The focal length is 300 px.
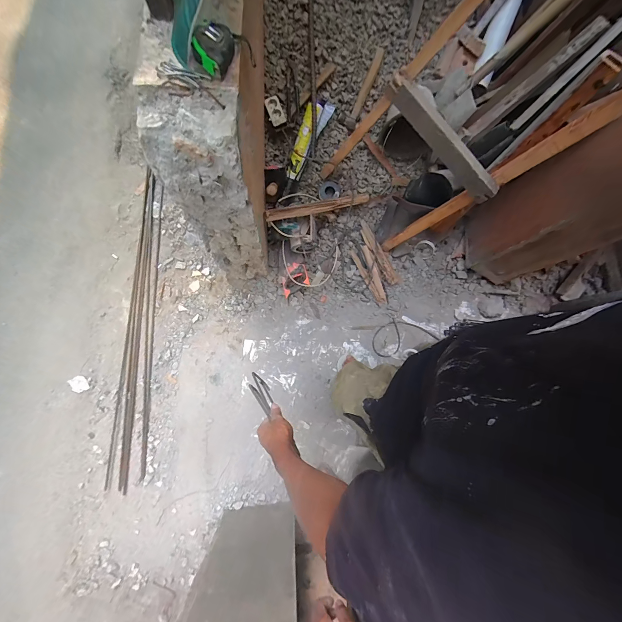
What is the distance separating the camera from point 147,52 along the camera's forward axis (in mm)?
546

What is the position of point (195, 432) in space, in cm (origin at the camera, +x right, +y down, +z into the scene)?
(-49.5, 52.2, 126.5)

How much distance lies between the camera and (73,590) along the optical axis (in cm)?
116.2

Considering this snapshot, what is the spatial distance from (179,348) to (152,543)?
0.798 metres

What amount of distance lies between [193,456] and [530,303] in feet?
5.712

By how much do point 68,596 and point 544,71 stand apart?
8.646ft

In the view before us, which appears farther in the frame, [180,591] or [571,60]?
[180,591]

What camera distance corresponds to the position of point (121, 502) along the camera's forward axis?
124.2 centimetres

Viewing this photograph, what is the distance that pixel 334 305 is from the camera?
137.8 centimetres

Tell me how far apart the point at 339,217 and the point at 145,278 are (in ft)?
3.179

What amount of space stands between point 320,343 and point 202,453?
68.3cm

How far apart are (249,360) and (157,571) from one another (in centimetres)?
90.1

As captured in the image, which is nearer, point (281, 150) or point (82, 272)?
point (281, 150)

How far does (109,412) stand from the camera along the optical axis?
4.266ft

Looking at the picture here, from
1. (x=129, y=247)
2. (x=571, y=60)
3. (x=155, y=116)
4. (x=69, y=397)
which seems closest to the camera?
(x=155, y=116)

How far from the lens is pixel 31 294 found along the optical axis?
1358mm

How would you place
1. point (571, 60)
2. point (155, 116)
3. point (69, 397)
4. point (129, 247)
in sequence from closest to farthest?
point (155, 116), point (571, 60), point (69, 397), point (129, 247)

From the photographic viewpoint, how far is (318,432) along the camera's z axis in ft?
4.208

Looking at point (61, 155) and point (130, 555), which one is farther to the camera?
point (61, 155)

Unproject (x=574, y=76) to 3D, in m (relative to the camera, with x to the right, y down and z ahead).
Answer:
(0.806, -0.718, 0.903)

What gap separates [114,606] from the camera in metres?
1.145

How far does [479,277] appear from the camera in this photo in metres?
1.442

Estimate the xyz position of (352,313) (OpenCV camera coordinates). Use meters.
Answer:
(0.195, 0.010, 1.383)
